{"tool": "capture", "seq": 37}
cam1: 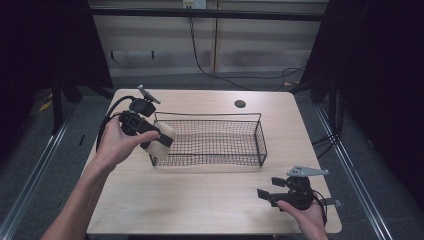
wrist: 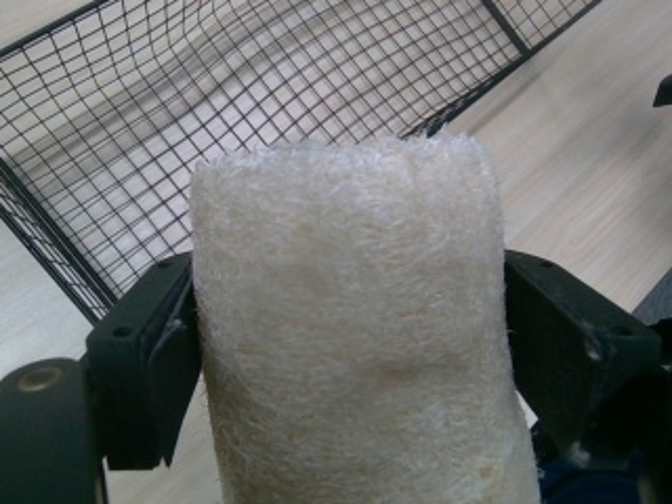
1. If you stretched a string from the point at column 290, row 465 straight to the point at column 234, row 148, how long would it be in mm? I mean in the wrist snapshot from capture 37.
About 244 millimeters, straight-line.
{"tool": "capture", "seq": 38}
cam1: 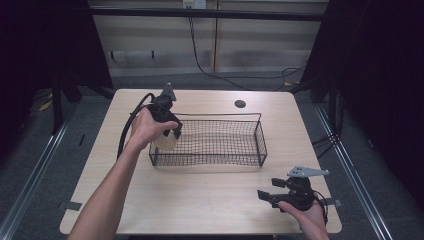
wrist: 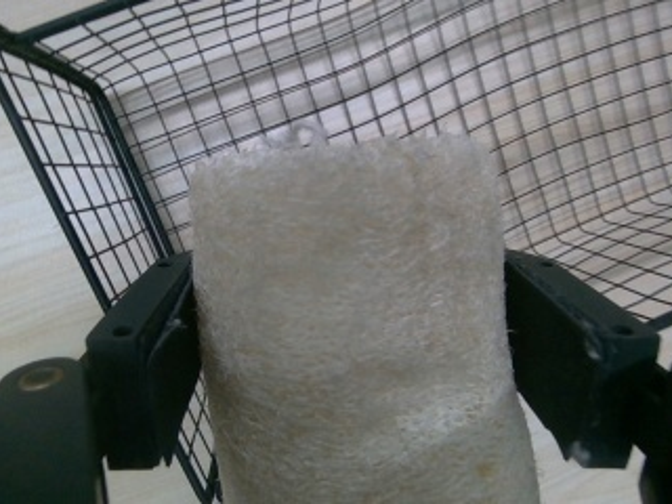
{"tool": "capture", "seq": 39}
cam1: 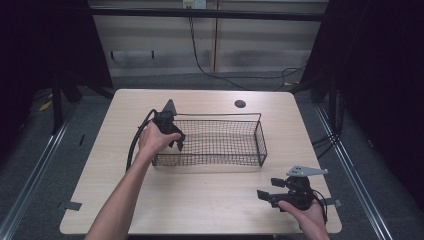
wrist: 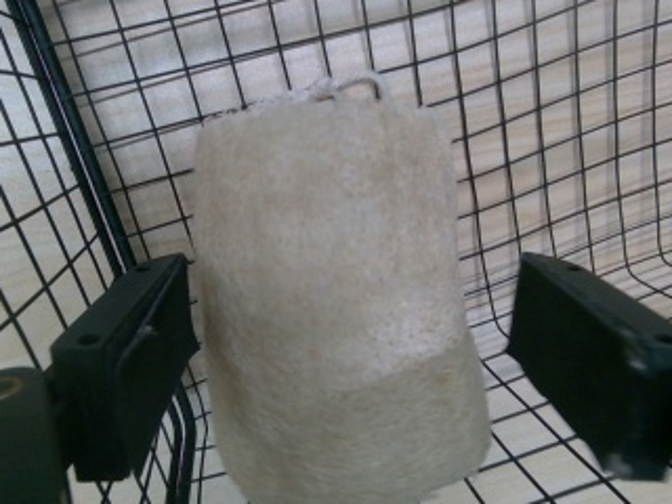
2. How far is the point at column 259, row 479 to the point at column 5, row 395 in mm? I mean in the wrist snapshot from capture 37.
That's roughly 42 millimeters.
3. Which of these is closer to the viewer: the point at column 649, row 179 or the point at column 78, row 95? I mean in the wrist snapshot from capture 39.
The point at column 78, row 95, it seems.
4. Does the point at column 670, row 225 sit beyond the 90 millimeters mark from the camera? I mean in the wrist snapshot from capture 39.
Yep
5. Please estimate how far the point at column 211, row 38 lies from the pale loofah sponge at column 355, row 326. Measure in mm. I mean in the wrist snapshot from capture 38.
Approximately 163 millimeters.
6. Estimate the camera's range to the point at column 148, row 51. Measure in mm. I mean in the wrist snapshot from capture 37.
It's 279 millimeters away.
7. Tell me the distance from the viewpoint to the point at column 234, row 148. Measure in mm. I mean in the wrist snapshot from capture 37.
It's roughly 289 millimeters from the lens.
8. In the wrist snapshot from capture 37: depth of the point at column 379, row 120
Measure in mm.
Its depth is about 324 millimeters.
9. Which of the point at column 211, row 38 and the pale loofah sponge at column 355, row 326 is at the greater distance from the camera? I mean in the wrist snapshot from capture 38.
the point at column 211, row 38
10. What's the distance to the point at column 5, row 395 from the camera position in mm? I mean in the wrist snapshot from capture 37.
Roughly 58 millimeters from the viewpoint.
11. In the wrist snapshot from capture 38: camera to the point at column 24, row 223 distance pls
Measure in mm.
The camera is 184 millimeters from the point at column 24, row 223.
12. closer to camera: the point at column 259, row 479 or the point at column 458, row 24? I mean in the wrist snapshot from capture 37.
That's the point at column 259, row 479.
